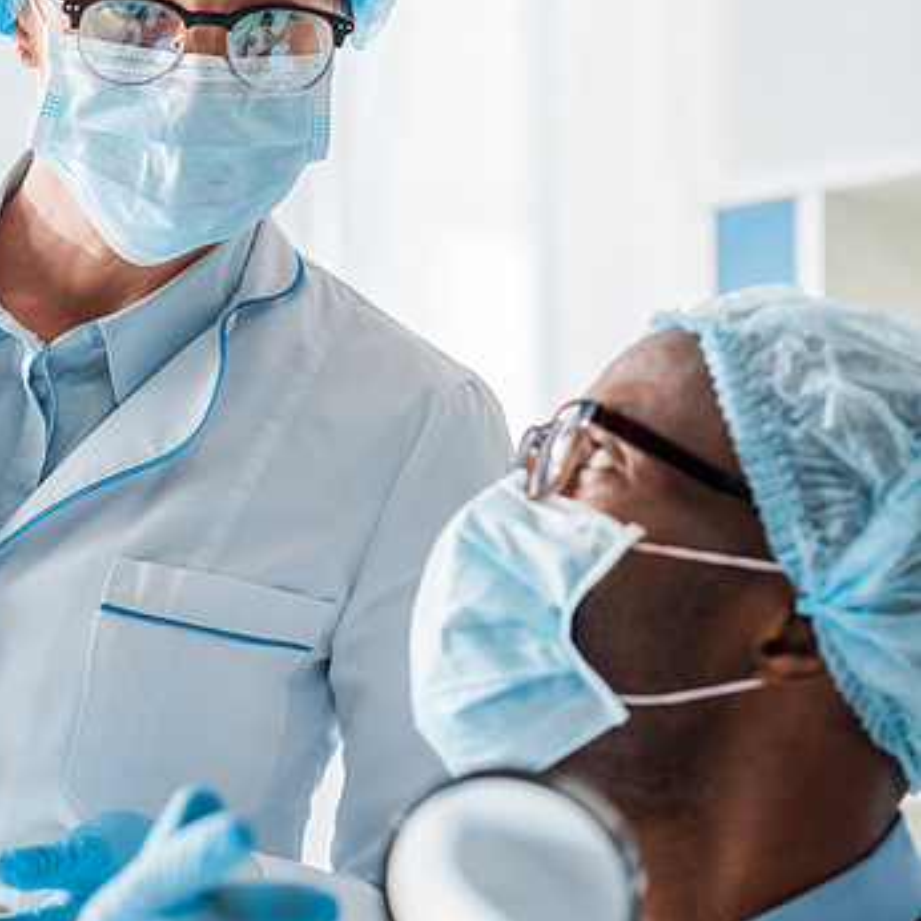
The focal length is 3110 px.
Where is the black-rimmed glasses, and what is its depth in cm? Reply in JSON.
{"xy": [166, 27], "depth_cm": 161.7}
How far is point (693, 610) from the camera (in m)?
1.396
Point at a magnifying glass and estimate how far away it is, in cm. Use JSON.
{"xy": [515, 887], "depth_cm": 114.2}
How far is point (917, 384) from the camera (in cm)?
140.1
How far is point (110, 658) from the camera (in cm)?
158.4
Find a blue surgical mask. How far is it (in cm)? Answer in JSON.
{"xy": [525, 632], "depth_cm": 141.1}
